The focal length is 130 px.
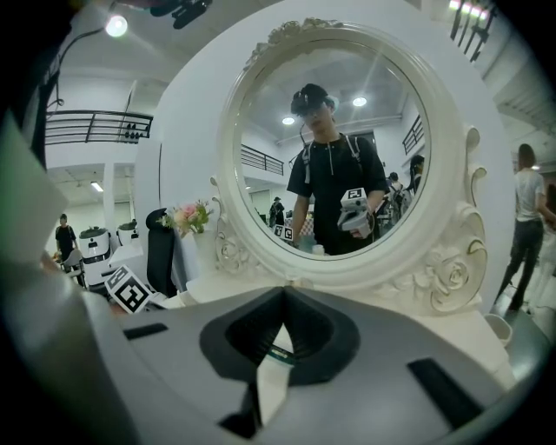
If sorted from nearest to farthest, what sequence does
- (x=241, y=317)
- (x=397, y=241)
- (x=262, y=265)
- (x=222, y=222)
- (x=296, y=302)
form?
1. (x=241, y=317)
2. (x=296, y=302)
3. (x=397, y=241)
4. (x=262, y=265)
5. (x=222, y=222)

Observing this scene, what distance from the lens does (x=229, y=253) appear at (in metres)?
0.355

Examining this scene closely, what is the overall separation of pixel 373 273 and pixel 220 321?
223mm

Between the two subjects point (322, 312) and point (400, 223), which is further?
point (400, 223)

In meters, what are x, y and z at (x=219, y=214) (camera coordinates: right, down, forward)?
(-0.196, -0.022, 0.393)

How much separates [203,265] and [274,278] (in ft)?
1.026

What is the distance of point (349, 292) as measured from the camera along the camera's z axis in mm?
200

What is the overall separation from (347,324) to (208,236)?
49.8 centimetres

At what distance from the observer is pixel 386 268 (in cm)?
16.8

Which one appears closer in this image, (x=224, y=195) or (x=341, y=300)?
(x=341, y=300)

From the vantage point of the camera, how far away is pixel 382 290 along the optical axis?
177mm

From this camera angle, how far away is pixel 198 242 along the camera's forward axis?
43.9 centimetres

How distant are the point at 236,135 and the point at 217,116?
142mm

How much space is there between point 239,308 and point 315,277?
18.7cm

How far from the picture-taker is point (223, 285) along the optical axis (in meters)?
0.360

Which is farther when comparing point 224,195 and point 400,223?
point 224,195

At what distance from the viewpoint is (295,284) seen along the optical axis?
19.9cm

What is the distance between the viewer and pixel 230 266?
392 mm

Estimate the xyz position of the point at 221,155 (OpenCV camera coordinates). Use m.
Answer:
(-0.179, -0.197, 0.347)

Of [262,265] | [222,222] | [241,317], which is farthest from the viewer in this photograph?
[222,222]

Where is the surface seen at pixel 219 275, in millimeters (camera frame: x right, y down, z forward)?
(-219, 195, 421)

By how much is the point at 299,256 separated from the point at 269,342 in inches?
8.14

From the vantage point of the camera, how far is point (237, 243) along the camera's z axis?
35.8 centimetres
